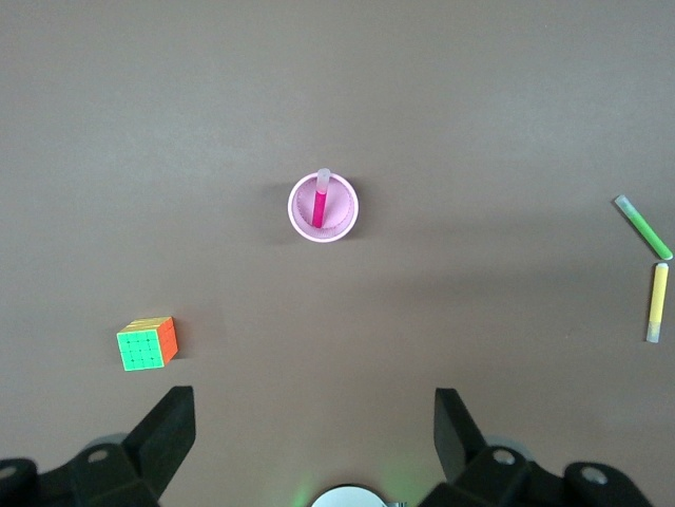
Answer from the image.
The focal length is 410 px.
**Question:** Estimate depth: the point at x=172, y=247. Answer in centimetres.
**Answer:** Its depth is about 62.7 cm.

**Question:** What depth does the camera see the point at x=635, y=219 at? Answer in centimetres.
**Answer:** That's 62.6 cm.

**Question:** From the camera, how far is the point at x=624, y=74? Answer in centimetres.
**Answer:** 59.1 cm from the camera.

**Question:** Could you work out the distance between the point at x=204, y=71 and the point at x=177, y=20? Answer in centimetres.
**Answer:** Straight line: 7.4 cm.

